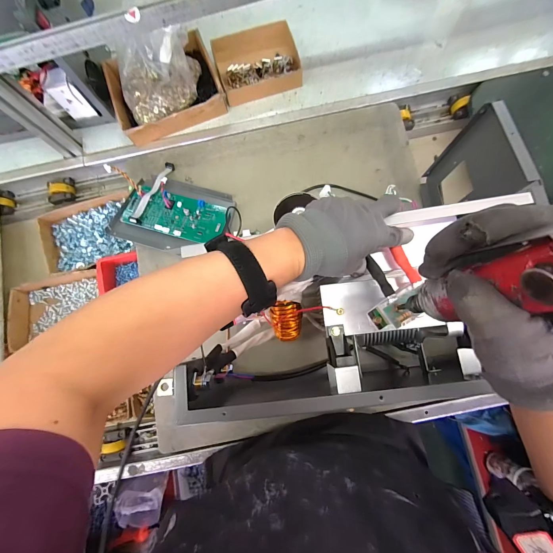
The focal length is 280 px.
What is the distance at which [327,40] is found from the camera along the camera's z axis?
25.30 inches

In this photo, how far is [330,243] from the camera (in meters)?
0.266

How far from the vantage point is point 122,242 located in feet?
2.061

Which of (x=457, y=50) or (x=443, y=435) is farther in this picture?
(x=443, y=435)

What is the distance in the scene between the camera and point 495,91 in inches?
23.06

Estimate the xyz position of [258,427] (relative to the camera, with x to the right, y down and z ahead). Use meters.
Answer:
(-0.033, 0.273, 0.512)

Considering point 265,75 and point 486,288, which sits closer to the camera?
point 486,288

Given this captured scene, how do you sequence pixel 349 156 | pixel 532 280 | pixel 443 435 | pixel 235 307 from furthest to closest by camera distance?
pixel 443 435, pixel 349 156, pixel 235 307, pixel 532 280

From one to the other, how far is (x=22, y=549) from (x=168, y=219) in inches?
20.08

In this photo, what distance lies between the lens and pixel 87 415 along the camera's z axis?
160 mm

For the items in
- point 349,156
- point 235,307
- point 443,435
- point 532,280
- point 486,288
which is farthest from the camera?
point 443,435

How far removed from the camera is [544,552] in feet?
0.679

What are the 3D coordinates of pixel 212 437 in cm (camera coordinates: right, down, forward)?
(-11.5, 29.2, 51.3)

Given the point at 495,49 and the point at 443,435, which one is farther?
the point at 443,435

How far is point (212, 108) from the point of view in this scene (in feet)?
1.891

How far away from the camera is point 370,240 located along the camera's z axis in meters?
0.285

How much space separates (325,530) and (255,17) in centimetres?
90.5

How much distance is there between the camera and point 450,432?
106.6 centimetres

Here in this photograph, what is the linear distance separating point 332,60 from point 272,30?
0.143 meters

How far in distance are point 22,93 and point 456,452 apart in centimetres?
158.1

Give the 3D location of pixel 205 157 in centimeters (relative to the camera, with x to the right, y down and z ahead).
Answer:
(-15.1, -25.4, 60.6)

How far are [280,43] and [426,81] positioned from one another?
32.4 centimetres

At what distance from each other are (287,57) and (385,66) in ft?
0.713
